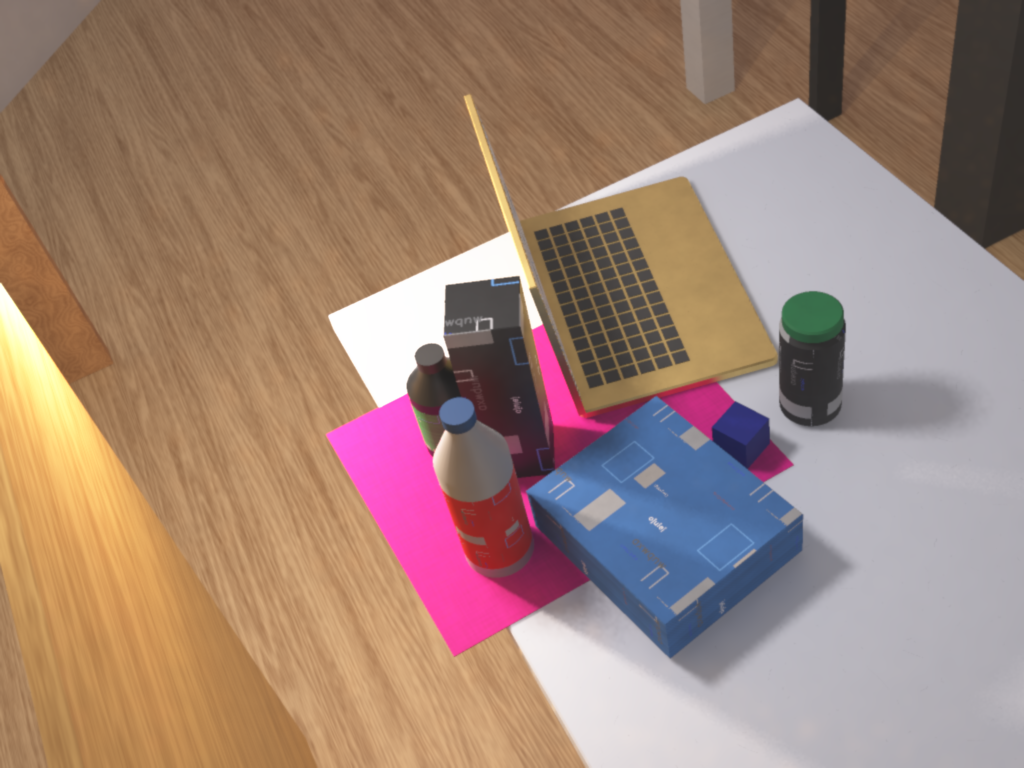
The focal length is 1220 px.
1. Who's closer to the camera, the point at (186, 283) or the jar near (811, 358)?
The jar near (811, 358)
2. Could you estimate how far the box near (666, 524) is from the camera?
Roughly 1.11 m
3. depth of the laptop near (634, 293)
Roughly 1.38 m
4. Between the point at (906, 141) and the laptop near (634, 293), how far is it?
Roughly 1.63 m
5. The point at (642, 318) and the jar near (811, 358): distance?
Roughly 0.25 m
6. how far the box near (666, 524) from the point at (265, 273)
Roughly 1.90 m
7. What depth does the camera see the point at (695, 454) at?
Roughly 1.16 m
